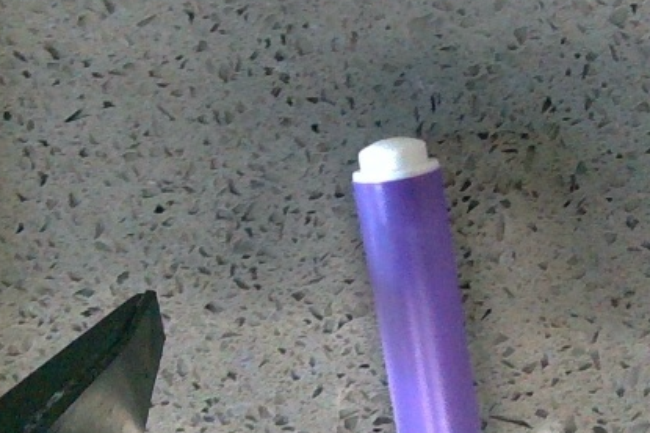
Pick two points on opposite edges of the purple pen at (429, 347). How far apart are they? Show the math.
Real size ≈ 1.4 cm
Opposite edges: (386, 355), (466, 342)
Apparent size = √((466 - 386)² + (355 - 342)²) = 81 px
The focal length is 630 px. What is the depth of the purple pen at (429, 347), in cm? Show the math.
Distance = focal length × real size / apparent size = 630 × 1.4 / 81 = 10.9 cm
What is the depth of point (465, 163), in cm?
11.5
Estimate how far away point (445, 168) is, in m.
0.116
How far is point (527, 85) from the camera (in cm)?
11.3
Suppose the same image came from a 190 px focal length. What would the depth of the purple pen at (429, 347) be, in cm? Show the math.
Distance = focal length × real size / apparent size = 190 × 1.4 / 81 = 3.3 cm
